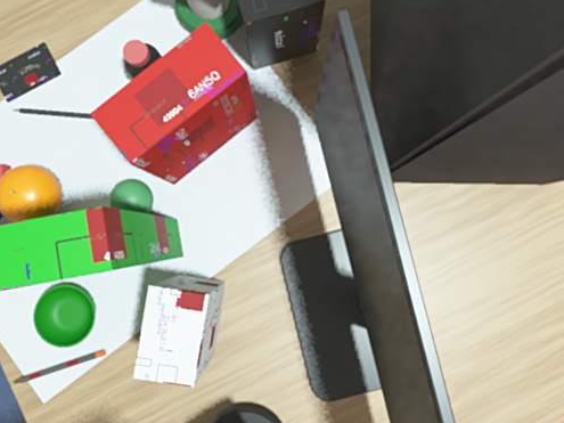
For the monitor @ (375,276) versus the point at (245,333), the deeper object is the point at (245,333).
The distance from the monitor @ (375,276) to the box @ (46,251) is 27.0 centimetres.
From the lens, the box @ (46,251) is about 44.9 centimetres away.
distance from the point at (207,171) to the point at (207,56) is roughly 23.9 centimetres
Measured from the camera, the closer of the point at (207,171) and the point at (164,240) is the point at (164,240).
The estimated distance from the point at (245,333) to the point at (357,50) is 49.8 centimetres.
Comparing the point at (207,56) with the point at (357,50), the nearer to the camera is the point at (357,50).
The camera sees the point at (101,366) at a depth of 75.5 centimetres.
